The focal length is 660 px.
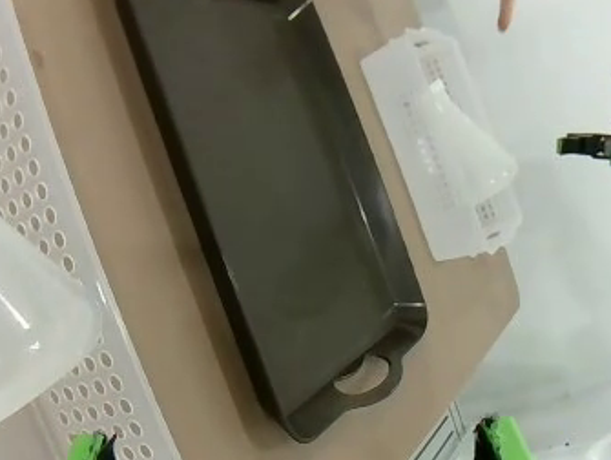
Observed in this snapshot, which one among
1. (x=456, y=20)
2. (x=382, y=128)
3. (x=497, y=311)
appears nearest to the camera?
(x=382, y=128)

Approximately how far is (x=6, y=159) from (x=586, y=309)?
5.383 feet

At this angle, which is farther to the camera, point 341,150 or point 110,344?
point 341,150

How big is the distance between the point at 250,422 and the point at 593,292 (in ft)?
4.69

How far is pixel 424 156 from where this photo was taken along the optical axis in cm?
80.2

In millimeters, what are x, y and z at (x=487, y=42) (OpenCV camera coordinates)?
(470, -480, 1611)

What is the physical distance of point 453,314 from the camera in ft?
2.67

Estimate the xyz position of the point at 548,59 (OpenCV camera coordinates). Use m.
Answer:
(0.610, -0.428, 1.550)

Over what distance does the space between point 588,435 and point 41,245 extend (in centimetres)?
177.9

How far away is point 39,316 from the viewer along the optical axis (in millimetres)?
242

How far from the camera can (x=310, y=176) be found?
0.61 metres

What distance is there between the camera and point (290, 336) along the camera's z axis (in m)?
0.51

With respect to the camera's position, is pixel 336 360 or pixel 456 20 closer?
pixel 336 360

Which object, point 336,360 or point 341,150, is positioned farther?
point 341,150

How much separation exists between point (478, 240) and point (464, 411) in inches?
48.19

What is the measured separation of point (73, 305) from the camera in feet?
0.83

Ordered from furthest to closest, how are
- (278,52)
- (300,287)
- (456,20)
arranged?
1. (456,20)
2. (278,52)
3. (300,287)

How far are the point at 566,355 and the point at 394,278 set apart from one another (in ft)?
4.06

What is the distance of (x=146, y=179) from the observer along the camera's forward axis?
436 mm

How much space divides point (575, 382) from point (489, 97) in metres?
0.81

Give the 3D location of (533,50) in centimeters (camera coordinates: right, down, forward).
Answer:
(57.6, -45.3, 156.1)

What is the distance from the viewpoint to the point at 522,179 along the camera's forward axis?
1.66 meters

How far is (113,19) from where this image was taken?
0.45 m
